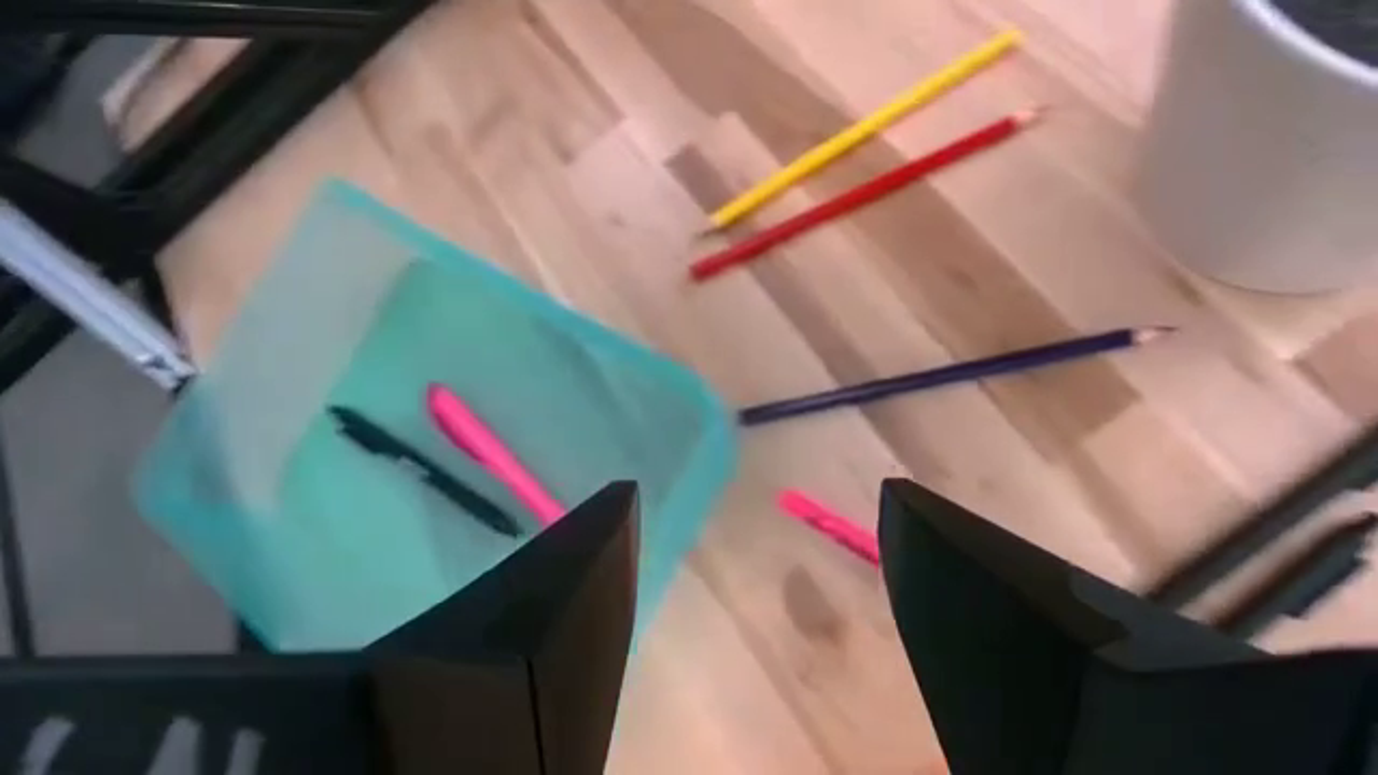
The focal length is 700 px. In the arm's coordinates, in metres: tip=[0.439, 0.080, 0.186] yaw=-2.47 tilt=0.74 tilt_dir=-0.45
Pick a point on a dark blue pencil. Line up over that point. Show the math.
Dark blue pencil: pixel (1041, 356)
Spot straight below the gripper: (906, 563)
Error right in the image ~ 0.060 m
Error up in the image ~ 0.080 m
Image right, in the arm's axes = (cos(yaw), sin(yaw)) = (cos(-2.47), sin(-2.47)) = (-0.783, -0.622)
Image up, in the arm's axes = (-sin(yaw), cos(yaw)) = (0.622, -0.783)
Move = error right * image right + error up * image up = 0.060 * (-0.783, -0.622) + 0.080 * (0.622, -0.783) = (0.003, -0.100) m
New position = tip + move = (0.439, 0.080) + (0.003, -0.100) = (0.442, -0.020) m
Distance to move = sqrt(0.003**2 + (-0.100)**2) = 0.100 m
Lined up before the move (within 0.02 m)? 0.100 >= 0.02, so no
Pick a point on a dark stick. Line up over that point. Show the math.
Dark stick: pixel (1346, 474)
Spot straight below the gripper: (906, 563)
Error right in the image ~ 0.149 m
Error up in the image ~ 0.026 m
Image right, in the arm's axes = (cos(yaw), sin(yaw)) = (cos(-2.47), sin(-2.47)) = (-0.783, -0.622)
Image up, in the arm's axes = (-sin(yaw), cos(yaw)) = (0.622, -0.783)
Move = error right * image right + error up * image up = 0.149 * (-0.783, -0.622) + 0.026 * (0.622, -0.783) = (-0.100, -0.113) m
New position = tip + move = (0.439, 0.080) + (-0.100, -0.113) = (0.339, -0.033) m
Distance to move = sqrt((-0.100)**2 + (-0.113)**2) = 0.151 m
Lined up before the move (within 0.02 m)? 0.151 >= 0.02, so no
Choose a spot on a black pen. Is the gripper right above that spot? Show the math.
Black pen: pixel (356, 427)
Spot straight below the gripper: (906, 563)
Error right in the image ~ -0.286 m
Error up in the image ~ 0.078 m
Image right, in the arm's axes = (cos(yaw), sin(yaw)) = (cos(-2.47), sin(-2.47)) = (-0.783, -0.622)
Image up, in the arm's axes = (-sin(yaw), cos(yaw)) = (0.622, -0.783)
Move = error right * image right + error up * image up = -0.286 * (-0.783, -0.622) + 0.078 * (0.622, -0.783) = (0.272, 0.117) m
New position = tip + move = (0.439, 0.080) + (0.272, 0.117) = (0.711, 0.197) m
Distance to move = sqrt(0.272**2 + 0.117**2) = 0.296 m
Lined up (within 0.02 m)? 0.296 >= 0.02, so no
